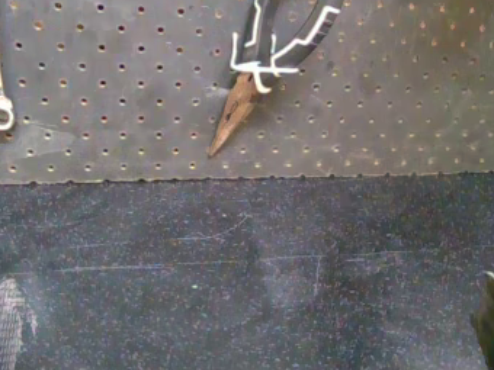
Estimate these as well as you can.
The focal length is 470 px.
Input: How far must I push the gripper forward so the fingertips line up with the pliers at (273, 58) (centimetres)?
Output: 22.8 cm
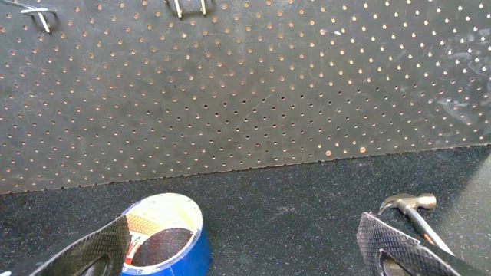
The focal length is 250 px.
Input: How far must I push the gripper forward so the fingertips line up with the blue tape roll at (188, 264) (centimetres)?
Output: 6.4 cm
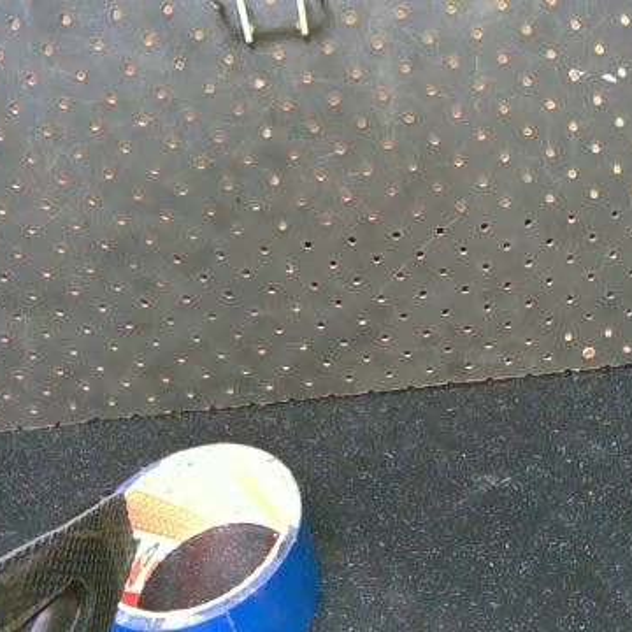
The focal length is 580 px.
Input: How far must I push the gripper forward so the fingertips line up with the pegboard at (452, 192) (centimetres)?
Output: 24.8 cm
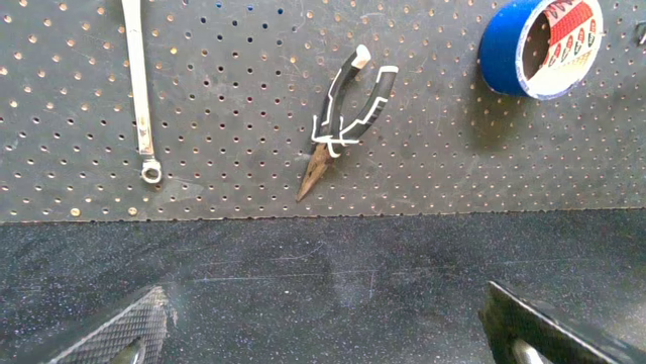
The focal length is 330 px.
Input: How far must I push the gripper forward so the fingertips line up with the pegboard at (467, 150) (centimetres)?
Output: 29.6 cm
